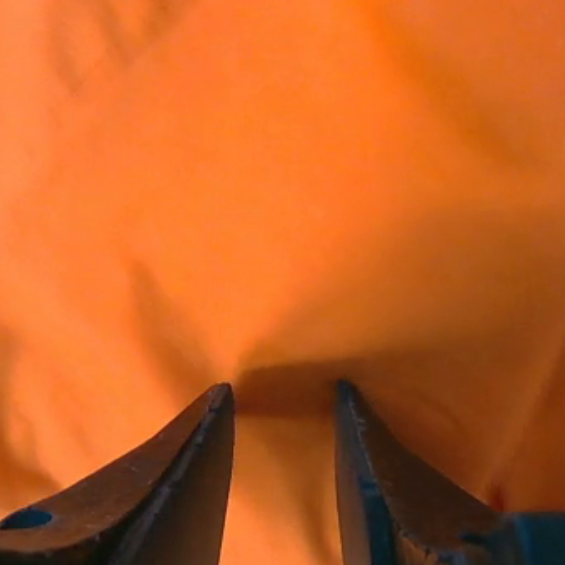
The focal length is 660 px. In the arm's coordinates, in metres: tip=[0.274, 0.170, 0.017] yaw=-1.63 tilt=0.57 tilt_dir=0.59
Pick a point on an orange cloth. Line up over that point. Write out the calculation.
Orange cloth: pixel (89, 174)
Going straight down, the gripper lands at: (291, 390)
Offset right in the image ≈ -0.049 m
Offset up in the image ≈ 0.048 m
Image right, in the arm's axes = (cos(yaw), sin(yaw)) = (cos(-1.63), sin(-1.63)) = (-0.059, -0.998)
Image up, in the arm's axes = (-sin(yaw), cos(yaw)) = (0.998, -0.059)
Move = offset right × image right + offset up × image up = -0.049 × (-0.059, -0.998) + 0.048 × (0.998, -0.059) = (0.051, 0.046) m
Goal = tip + move = (0.274, 0.170) + (0.051, 0.046) = (0.325, 0.216) m
Distance to move = √(0.051² + 0.046²) = 0.069 m
Lined up to begin with (within 0.02 m)? 0.069 ≥ 0.02, so no
